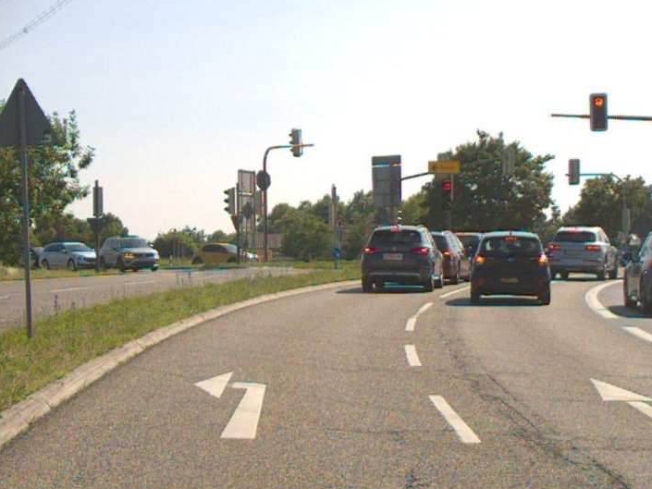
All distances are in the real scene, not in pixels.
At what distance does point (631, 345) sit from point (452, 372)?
16.4ft

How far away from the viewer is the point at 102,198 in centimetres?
5860

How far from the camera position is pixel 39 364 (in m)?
14.4

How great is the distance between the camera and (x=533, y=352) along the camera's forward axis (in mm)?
18476

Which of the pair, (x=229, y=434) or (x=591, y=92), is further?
(x=591, y=92)

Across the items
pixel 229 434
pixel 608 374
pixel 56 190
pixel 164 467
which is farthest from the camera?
pixel 56 190

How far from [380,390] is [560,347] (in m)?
5.76

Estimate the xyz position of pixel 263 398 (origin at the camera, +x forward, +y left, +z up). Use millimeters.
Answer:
(13108, 554, -1293)

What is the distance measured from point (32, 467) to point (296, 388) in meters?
5.06

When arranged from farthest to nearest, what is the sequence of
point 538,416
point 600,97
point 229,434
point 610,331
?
1. point 600,97
2. point 610,331
3. point 538,416
4. point 229,434

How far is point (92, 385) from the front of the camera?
13.9m

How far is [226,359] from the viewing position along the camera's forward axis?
16.8 m

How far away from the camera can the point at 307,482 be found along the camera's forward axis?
8.87m

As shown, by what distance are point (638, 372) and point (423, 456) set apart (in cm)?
680

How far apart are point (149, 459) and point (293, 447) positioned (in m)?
1.15

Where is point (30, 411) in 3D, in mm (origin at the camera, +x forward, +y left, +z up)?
(11327, 2264, -1228)

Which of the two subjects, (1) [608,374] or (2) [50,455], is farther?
(1) [608,374]

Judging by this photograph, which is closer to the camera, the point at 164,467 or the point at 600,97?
the point at 164,467

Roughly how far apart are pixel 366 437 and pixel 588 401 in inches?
132

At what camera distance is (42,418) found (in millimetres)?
11311

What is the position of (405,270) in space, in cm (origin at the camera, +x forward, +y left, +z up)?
(3728, -195, -60)

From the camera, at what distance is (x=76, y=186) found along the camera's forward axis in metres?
49.8

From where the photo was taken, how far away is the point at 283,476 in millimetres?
9099
